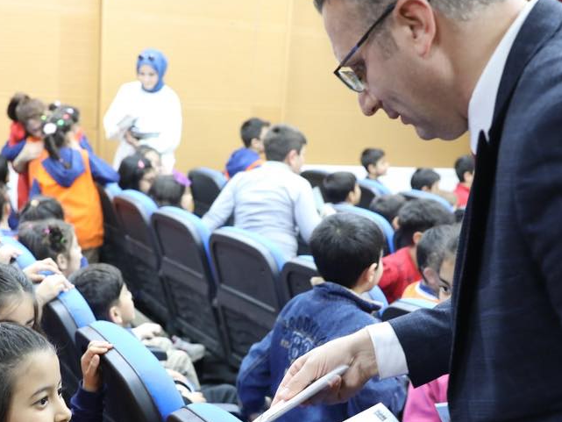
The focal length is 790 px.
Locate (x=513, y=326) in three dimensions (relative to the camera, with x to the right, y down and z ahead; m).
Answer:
(0.22, 0.11, 0.78)

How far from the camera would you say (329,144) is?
8308 mm

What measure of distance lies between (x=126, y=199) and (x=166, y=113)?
7.34 ft

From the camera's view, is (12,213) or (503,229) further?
(12,213)

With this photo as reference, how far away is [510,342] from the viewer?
0.78m

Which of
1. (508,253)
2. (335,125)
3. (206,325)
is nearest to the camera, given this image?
(508,253)

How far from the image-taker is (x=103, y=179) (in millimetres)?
4923

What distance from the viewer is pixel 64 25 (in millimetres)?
6809

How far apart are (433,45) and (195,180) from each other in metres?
5.55

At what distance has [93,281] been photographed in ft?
8.62

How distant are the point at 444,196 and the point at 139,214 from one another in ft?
8.84

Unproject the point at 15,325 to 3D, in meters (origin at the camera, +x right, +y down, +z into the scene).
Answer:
(-0.45, 0.19, 1.30)

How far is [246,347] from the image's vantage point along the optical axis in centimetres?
340

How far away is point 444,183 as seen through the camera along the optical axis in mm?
9657

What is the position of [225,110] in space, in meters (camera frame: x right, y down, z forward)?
(-0.53, -0.95, 7.56)

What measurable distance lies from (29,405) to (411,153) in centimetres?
806

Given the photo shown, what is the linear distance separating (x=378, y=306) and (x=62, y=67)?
545cm

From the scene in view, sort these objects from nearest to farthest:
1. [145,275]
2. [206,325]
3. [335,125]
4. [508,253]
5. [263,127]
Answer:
[508,253], [206,325], [145,275], [263,127], [335,125]

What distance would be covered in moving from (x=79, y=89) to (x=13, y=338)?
19.6 ft

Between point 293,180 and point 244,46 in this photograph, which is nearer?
point 293,180

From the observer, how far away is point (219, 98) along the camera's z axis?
7518 mm

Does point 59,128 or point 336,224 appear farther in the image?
point 59,128

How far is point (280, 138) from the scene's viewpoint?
4732 millimetres
